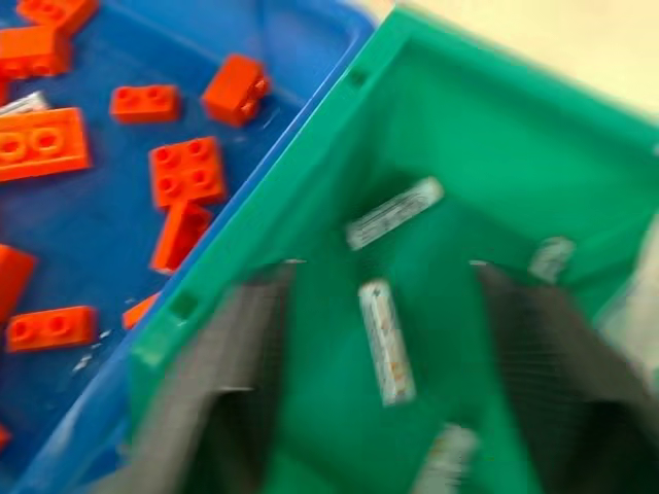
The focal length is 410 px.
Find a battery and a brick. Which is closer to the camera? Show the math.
Battery: at (396, 388), depth: about 17.5 cm
Brick: at (42, 143), depth: about 20.6 cm
Depths: 17.5 < 20.6
Closer: battery
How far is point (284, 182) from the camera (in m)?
0.119
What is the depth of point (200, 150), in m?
0.203
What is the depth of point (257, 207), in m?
0.117
